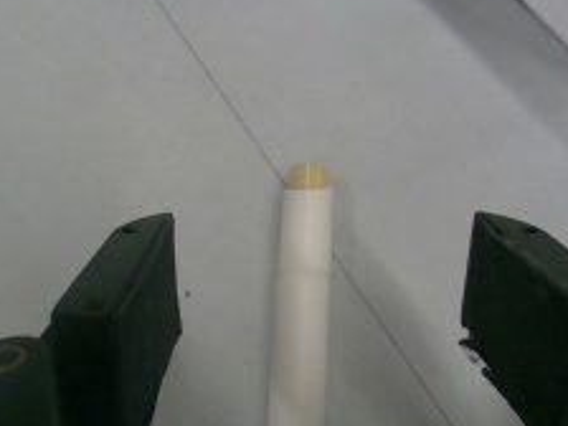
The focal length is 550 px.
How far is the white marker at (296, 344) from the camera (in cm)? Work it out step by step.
Actual size ≈ 1.3 cm
Opposite edges: (272, 344), (328, 346)
Size in pixels = sqrt((328 - 272)^2 + (346 - 344)^2) = 56 px
Depth = focal length * actual size / size in pixels = 550 * 1.3 / 56 = 12.8 cm
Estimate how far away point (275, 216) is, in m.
0.146
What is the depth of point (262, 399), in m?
0.131
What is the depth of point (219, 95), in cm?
15.9
